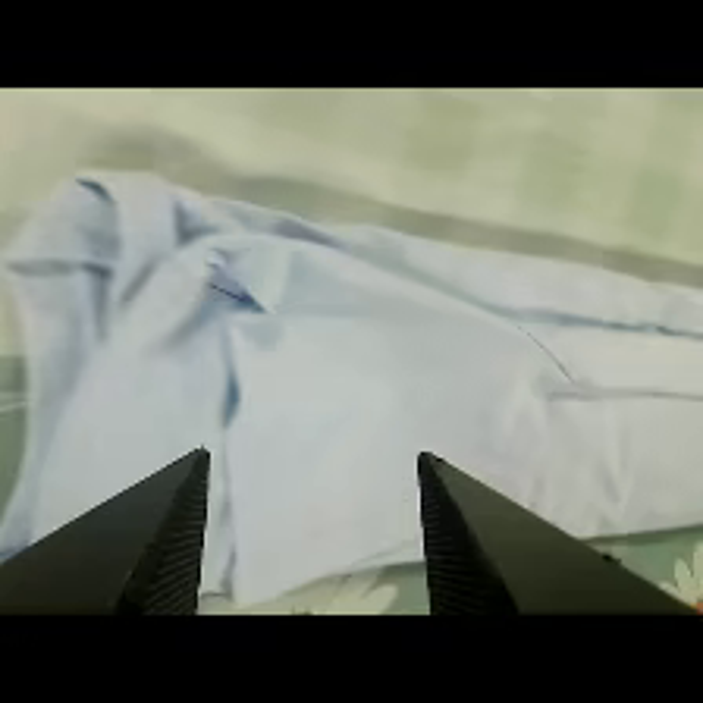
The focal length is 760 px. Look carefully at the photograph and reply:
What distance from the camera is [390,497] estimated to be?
0.385 m

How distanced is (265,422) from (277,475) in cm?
2.7

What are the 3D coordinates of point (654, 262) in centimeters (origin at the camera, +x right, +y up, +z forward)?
(19.5, 6.1, 45.0)

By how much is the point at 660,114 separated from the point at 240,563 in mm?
346

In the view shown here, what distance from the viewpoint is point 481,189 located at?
388 mm

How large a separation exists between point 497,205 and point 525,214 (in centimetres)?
2.0

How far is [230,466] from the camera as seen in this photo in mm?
344

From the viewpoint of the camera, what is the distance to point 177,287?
323 mm

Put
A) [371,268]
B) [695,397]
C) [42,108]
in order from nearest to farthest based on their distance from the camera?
[42,108]
[371,268]
[695,397]

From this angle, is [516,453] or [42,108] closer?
[42,108]

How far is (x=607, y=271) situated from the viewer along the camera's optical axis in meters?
0.434

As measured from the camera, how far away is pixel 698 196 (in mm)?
461

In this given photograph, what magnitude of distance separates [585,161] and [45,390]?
306 mm

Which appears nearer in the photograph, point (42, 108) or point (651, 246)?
point (42, 108)

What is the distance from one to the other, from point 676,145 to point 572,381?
6.11 inches

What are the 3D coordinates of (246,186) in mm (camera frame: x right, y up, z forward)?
(-36, 78, 331)

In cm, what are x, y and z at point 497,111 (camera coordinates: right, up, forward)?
(8.7, 13.0, 38.7)

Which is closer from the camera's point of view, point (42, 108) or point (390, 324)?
point (42, 108)

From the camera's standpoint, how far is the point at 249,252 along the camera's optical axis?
335 millimetres

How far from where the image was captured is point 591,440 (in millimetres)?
445

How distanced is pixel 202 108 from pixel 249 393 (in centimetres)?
12.6

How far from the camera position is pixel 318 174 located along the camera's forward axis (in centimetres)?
34.6

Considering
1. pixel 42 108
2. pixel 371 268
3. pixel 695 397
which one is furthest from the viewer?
pixel 695 397
